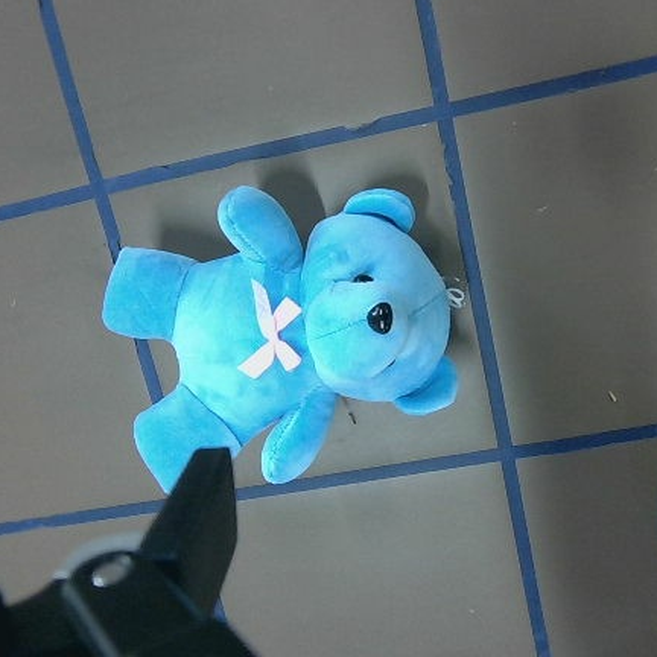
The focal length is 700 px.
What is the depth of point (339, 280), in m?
0.405
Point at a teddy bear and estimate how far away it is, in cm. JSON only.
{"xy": [291, 336], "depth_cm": 42.0}
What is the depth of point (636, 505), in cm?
47.2
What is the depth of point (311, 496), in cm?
49.6
